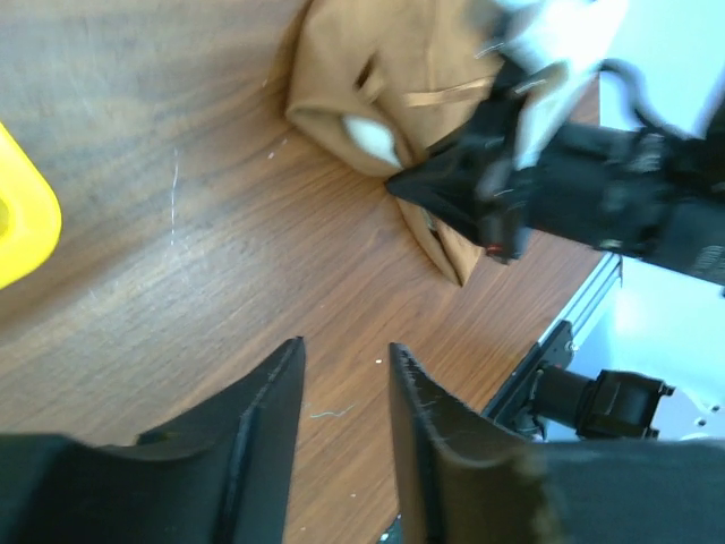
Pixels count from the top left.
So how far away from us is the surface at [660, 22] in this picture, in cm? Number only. 50.7
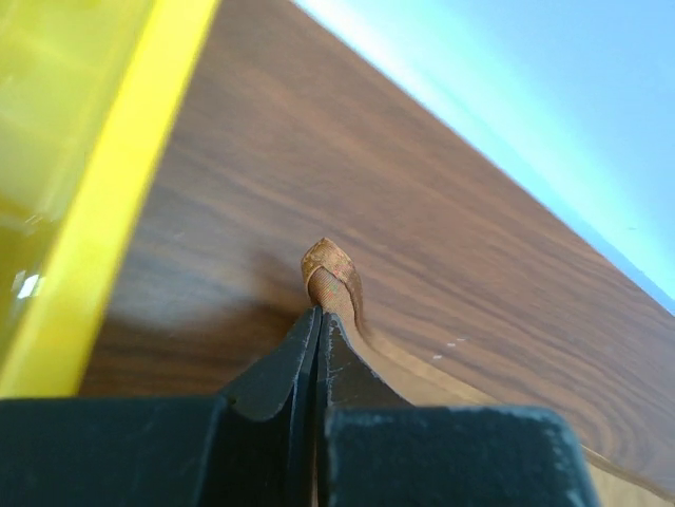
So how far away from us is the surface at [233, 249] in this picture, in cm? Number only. 16.4
